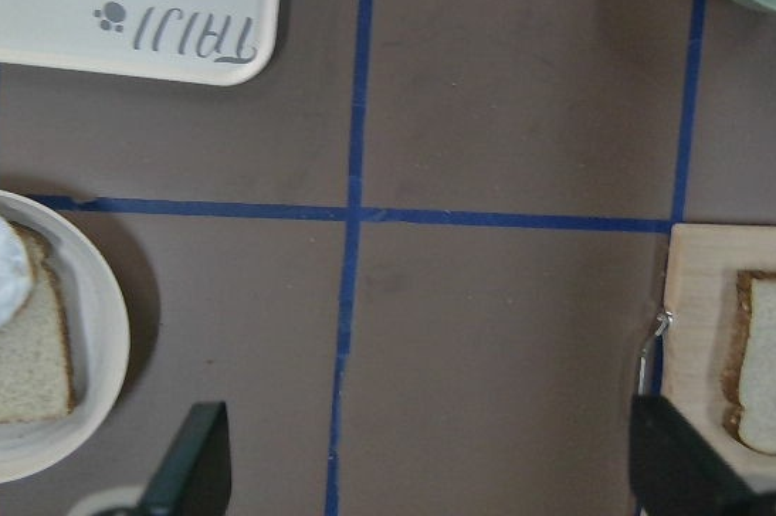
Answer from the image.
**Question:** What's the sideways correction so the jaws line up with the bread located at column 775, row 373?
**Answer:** 27.9 centimetres to the right.

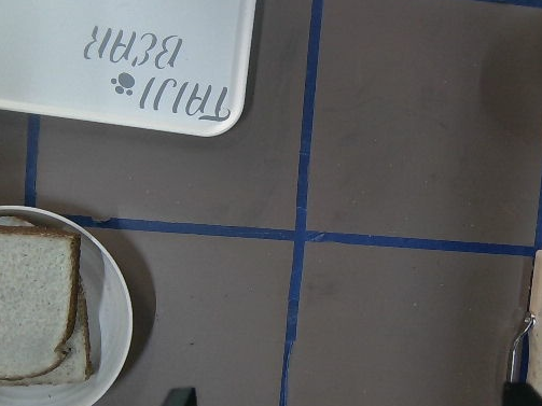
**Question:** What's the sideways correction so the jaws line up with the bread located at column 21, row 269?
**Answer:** 25.3 centimetres to the left.

